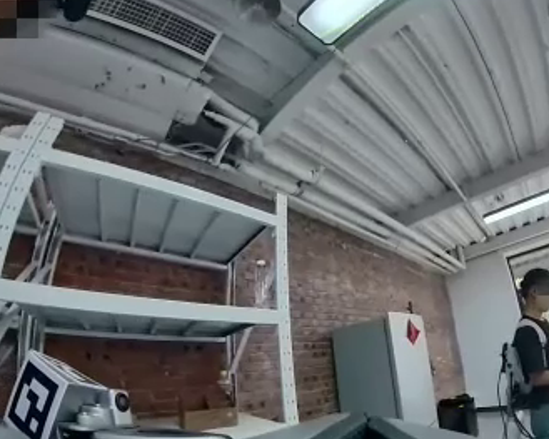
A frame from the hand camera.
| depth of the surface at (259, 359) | 1.44 m |
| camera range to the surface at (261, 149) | 1.66 m |
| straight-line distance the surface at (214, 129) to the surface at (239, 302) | 1.07 m |
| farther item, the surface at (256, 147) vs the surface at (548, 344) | The surface at (256, 147) |
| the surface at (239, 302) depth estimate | 1.57 m |
